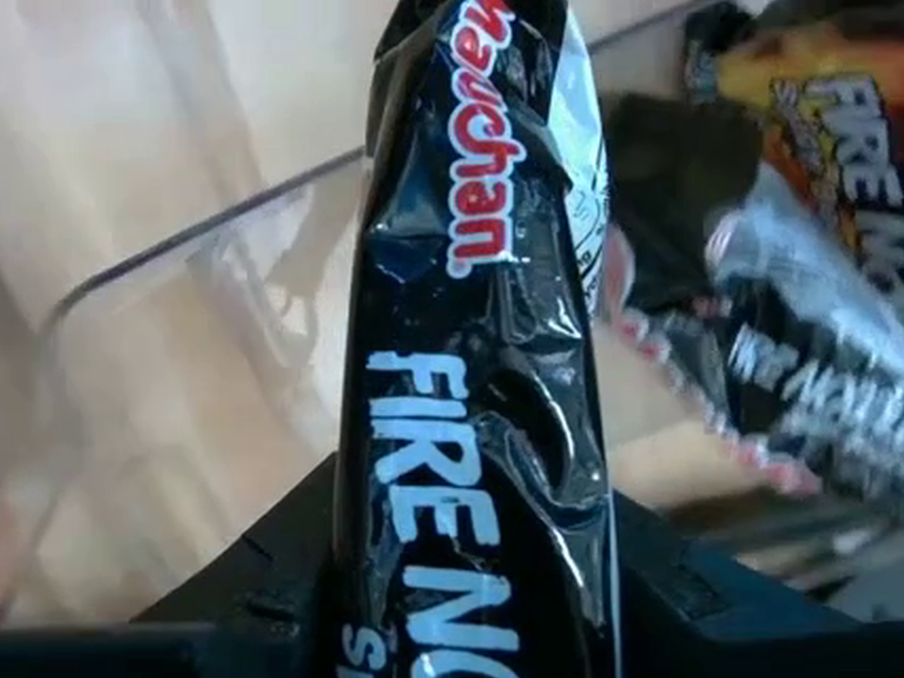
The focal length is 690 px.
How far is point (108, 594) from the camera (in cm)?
30.1
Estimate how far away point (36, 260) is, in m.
0.240
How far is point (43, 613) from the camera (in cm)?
30.3
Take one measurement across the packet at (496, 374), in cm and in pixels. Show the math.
Physical size ≈ 2.3 cm
Endpoints: (347, 374), (592, 374)
Apparent size = 592 - 347 = 245 px
